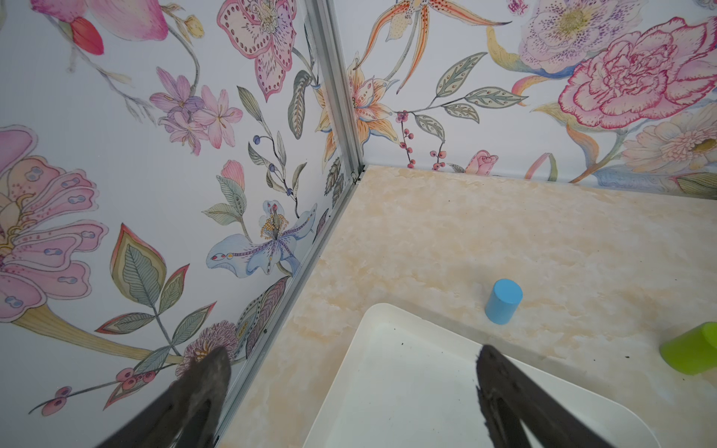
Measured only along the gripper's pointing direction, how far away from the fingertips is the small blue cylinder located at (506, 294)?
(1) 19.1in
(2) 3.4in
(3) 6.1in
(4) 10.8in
3

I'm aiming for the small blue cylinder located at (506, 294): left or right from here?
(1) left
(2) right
2

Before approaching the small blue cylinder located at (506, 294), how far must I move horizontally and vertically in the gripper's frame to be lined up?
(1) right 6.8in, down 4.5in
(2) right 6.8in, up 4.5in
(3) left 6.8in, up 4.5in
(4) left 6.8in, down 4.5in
1

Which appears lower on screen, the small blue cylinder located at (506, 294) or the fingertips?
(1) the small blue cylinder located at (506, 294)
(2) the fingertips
2

